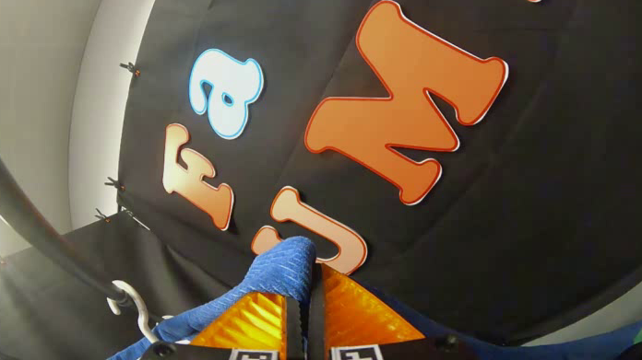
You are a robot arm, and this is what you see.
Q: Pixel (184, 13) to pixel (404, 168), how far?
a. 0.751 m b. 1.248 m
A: a
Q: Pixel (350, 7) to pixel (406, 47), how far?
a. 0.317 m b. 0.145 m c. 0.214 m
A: b
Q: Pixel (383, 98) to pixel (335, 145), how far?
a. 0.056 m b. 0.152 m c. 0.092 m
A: b
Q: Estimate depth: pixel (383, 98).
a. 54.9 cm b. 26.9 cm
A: a
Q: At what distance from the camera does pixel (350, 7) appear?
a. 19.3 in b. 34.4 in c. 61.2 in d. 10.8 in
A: a
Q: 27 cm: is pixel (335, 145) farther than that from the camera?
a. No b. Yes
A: b
